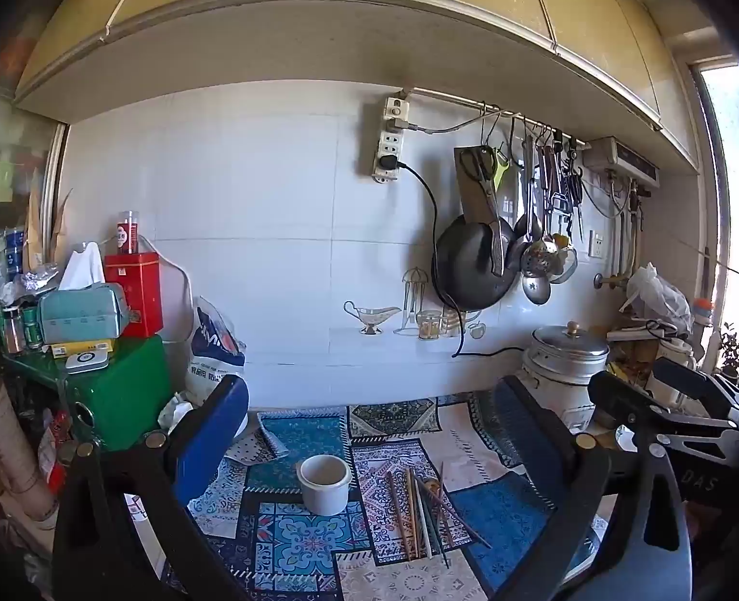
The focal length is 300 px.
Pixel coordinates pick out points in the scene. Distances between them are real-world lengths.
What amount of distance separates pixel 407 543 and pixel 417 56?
34.61 inches

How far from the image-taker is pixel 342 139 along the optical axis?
588mm

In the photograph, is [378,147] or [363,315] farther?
[363,315]

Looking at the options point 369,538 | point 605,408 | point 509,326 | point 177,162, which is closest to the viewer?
point 605,408

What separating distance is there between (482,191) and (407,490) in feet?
2.129

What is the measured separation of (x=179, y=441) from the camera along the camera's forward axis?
0.231ft

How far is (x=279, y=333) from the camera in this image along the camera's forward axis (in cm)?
66.4

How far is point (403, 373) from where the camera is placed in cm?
73.5

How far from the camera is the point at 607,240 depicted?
76.2 cm

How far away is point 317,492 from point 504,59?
2.729 feet

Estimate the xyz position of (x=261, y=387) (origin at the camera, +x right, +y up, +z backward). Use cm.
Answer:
(-27.1, -21.9, -68.4)

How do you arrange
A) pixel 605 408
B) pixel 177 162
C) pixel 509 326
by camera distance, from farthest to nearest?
pixel 509 326 > pixel 177 162 > pixel 605 408

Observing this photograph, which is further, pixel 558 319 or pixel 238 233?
pixel 558 319

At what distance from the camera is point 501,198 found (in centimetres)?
67.1

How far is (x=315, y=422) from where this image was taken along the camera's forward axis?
704 mm

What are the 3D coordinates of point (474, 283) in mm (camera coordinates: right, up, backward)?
(235, 38, -632)

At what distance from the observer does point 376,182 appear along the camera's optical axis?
2.041 ft

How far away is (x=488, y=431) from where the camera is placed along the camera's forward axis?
27.62 inches

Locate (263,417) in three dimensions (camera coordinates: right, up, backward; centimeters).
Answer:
(-26.6, -29.4, -66.6)

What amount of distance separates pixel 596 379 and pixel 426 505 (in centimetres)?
48.8

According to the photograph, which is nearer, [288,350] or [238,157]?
[238,157]

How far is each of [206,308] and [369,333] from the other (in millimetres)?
375

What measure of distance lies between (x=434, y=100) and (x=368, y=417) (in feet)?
2.677
